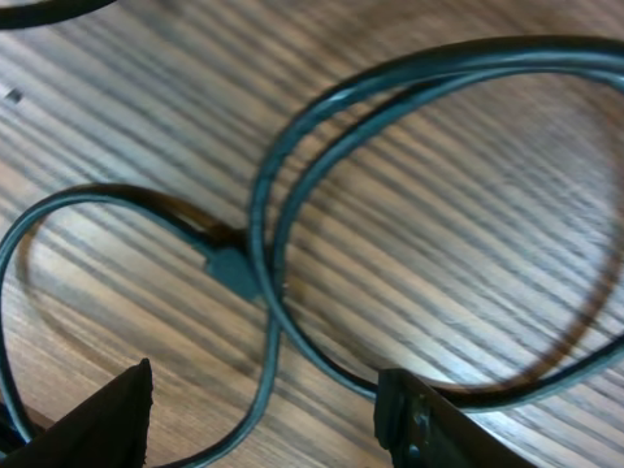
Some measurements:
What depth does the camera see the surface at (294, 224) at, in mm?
142
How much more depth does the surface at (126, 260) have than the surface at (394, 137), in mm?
29
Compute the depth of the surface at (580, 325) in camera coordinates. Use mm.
145
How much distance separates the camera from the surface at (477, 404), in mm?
162
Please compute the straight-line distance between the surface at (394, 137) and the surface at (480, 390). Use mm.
100
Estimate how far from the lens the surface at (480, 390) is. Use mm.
161
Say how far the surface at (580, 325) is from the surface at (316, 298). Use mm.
86
